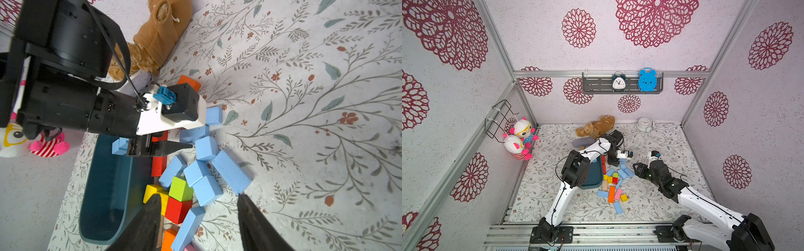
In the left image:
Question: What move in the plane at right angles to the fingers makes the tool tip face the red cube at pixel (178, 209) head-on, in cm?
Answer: 3.5 left, 12.7 down

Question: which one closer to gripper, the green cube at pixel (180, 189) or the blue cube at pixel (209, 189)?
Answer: blue cube

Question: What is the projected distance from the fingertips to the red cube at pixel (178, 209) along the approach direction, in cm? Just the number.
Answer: 7.9

